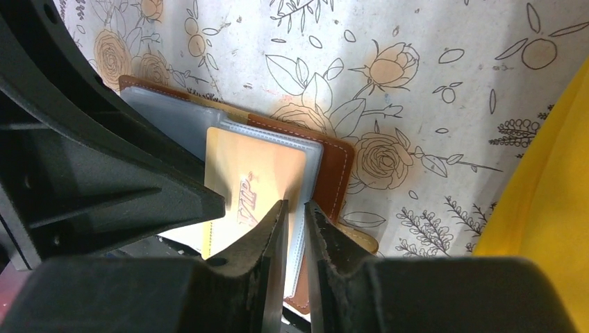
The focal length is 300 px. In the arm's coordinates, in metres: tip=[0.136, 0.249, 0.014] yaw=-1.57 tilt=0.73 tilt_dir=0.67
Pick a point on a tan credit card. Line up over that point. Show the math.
Tan credit card: at (254, 168)
Going straight down, the gripper lands at: (305, 199)
Error right in the image ≈ -0.023 m
Error up in the image ≈ 0.017 m
Image right, in the arm's axes = (cos(yaw), sin(yaw)) = (cos(-1.57), sin(-1.57)) = (0.001, -1.000)
Image up, in the arm's axes = (-sin(yaw), cos(yaw)) = (1.000, 0.001)
Move = error right · image right + error up · image up = -0.023 · (0.001, -1.000) + 0.017 · (1.000, 0.001) = (0.017, 0.023) m
New position = tip + move = (0.136, 0.249) + (0.017, 0.023) = (0.153, 0.272) m
Length of the move = √(0.017² + 0.023²) = 0.029 m
Lined up already (within 0.02 m)? 0.029 ≥ 0.02, so no
